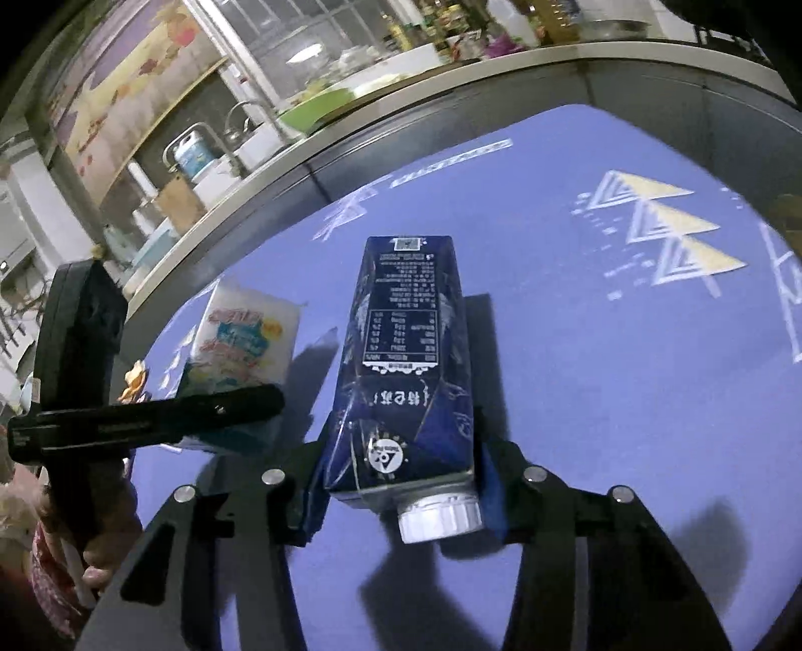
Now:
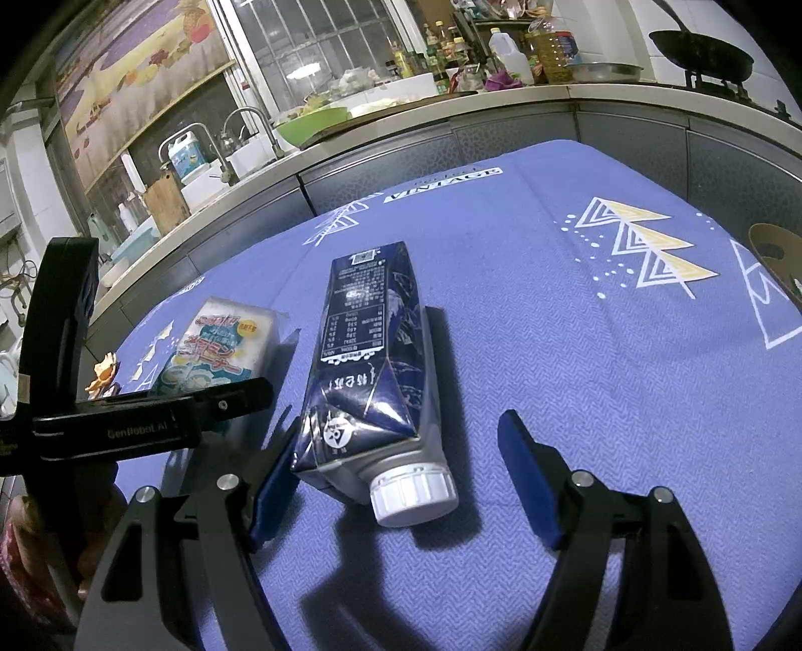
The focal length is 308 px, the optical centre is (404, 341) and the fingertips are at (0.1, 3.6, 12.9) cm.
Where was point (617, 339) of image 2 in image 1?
[633, 350]
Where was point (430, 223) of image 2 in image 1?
[436, 210]
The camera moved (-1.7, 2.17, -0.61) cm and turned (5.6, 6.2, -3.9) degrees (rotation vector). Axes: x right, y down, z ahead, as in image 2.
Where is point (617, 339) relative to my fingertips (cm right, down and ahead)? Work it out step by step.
In image 1: (633, 350)
Lens distortion: too large to triangulate
Depth ≈ 12.4 cm
Right of the camera ≈ 10.4 cm
Down from the camera ≈ -0.1 cm
Offset = (right, down, depth) - fingertips = (10.4, -0.1, 12.4) - (0.1, 3.6, 12.9) = (10.3, -3.7, -0.5) cm
Is that point where the fingertips would close? no
